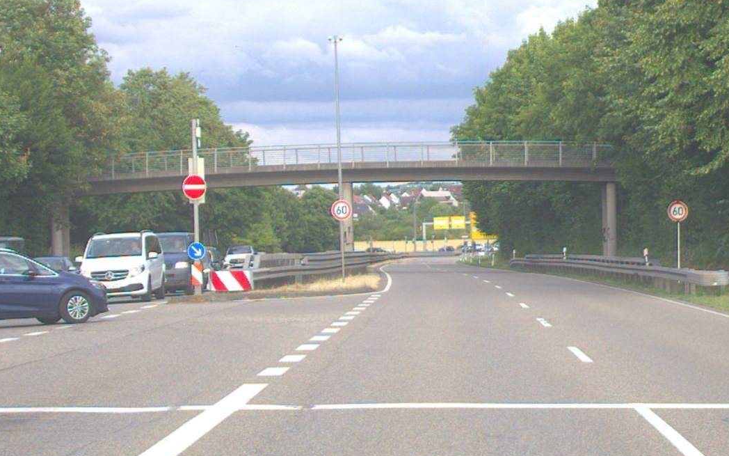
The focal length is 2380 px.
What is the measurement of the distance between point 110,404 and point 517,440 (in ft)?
17.8

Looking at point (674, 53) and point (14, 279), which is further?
point (674, 53)

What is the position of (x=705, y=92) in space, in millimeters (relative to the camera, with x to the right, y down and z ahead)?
(9068, -3578, 63245)

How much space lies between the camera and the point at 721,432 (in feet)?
59.0

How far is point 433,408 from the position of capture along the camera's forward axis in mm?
20385

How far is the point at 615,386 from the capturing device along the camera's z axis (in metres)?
23.8

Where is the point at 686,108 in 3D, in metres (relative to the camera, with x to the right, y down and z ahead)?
(8.54, -3.15, 62.95)

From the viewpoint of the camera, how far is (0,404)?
21622 mm

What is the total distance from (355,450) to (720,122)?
47.9 meters

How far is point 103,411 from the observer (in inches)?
813

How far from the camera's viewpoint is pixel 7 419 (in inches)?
787

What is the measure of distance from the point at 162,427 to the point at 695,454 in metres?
4.84

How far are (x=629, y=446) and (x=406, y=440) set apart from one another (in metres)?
1.67

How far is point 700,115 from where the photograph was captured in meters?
62.7

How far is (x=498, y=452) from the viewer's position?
16.5 metres

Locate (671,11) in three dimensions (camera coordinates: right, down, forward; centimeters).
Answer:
(817, -574, 6335)

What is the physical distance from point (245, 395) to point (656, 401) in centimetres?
381

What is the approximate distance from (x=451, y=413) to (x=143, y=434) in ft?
9.61

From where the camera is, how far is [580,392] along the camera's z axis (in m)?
22.7
